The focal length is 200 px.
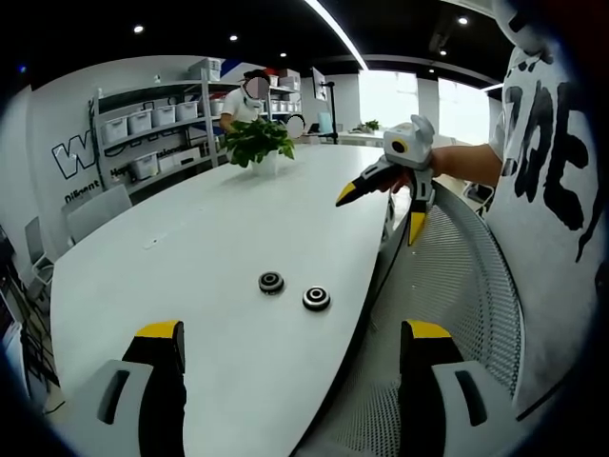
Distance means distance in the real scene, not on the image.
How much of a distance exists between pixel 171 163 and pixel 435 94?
6.016 metres

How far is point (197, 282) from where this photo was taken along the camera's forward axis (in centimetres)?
36.2

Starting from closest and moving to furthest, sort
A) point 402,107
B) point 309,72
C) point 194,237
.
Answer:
point 194,237 < point 402,107 < point 309,72

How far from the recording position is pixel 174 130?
7.438ft

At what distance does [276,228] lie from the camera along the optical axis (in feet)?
1.721

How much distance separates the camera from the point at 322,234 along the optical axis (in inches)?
19.12

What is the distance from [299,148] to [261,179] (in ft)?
3.300

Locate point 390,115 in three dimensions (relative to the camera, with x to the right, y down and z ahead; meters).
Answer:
(2.421, -3.084, 4.321)

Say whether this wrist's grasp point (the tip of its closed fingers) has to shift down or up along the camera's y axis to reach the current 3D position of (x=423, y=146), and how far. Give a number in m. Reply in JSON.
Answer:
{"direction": "up", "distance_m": 0.185}

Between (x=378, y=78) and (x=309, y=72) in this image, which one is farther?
(x=309, y=72)

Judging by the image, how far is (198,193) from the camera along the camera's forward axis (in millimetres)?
858

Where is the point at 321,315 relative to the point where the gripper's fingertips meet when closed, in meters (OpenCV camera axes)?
(0.030, 0.071, 0.175)

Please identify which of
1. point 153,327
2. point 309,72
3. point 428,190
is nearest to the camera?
point 153,327

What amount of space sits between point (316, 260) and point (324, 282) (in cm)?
6.4

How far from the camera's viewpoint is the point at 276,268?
0.392 metres

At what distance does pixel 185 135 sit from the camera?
2464mm

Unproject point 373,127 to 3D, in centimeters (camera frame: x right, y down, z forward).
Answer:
(155.1, -219.4, 362.4)

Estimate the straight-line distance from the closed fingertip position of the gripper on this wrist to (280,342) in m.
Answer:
0.173

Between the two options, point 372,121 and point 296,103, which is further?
point 296,103

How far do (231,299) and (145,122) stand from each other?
89.31 inches

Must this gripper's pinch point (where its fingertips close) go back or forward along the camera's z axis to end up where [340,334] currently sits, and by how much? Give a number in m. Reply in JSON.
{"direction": "forward", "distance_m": 0.143}

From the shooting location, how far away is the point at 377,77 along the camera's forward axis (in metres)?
3.957

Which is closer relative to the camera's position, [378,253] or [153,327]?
[153,327]

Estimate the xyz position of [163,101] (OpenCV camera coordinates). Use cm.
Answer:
(-190.9, -182.2, 188.3)

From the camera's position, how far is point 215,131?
2.789 meters

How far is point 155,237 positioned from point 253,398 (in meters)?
0.568

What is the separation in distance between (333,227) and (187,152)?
2611mm
